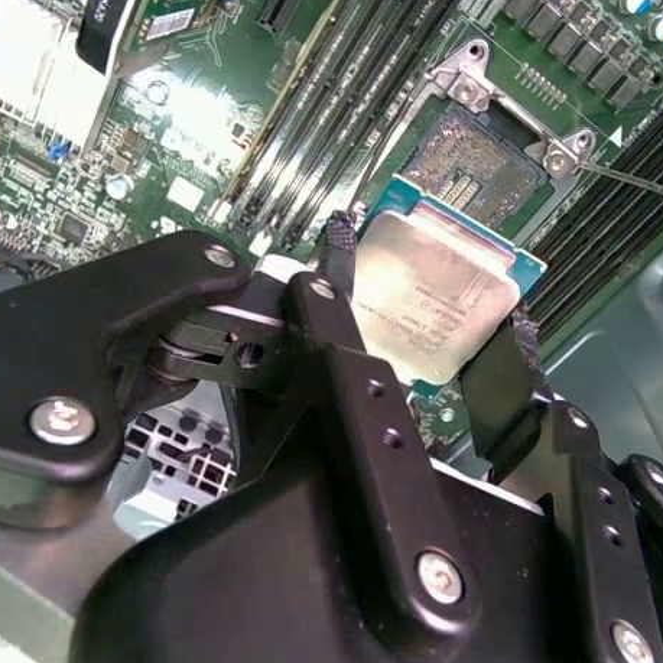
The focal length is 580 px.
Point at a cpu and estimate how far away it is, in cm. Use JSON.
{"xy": [436, 292], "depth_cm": 14.3}
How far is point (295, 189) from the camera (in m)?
0.241
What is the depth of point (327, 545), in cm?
6.7
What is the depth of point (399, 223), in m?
0.134
